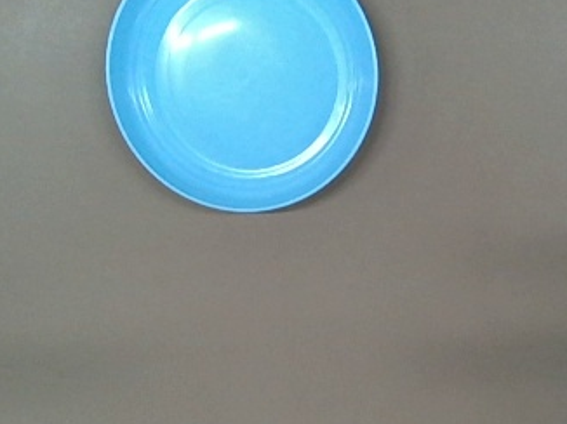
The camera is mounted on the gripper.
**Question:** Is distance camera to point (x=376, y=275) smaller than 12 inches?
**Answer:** no

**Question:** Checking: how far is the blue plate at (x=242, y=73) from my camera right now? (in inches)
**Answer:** approximately 20.4 inches

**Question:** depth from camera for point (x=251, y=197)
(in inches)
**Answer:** approximately 20.7 inches

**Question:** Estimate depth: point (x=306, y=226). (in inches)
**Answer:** approximately 21.3 inches

